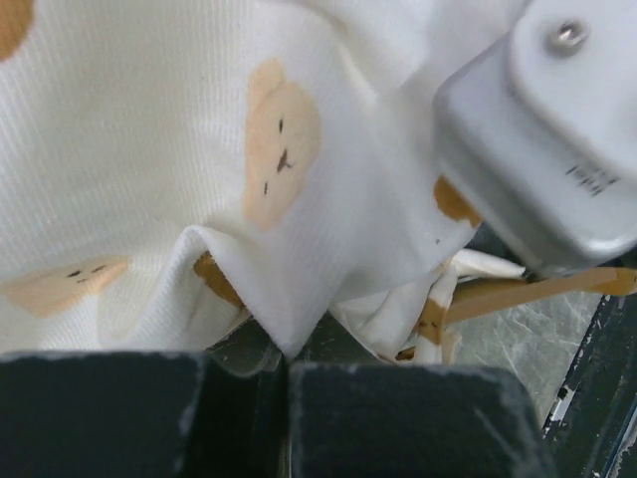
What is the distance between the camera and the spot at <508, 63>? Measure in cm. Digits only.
6.5

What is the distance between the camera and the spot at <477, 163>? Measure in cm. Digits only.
7.3

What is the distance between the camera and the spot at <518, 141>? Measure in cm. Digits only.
6.4

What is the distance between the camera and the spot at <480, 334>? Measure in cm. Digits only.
30.3

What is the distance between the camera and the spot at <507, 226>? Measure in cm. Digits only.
7.9

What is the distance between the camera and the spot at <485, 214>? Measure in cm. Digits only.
8.6

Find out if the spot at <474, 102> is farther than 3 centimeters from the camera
yes

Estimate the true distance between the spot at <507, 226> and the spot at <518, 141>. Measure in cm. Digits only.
2.1

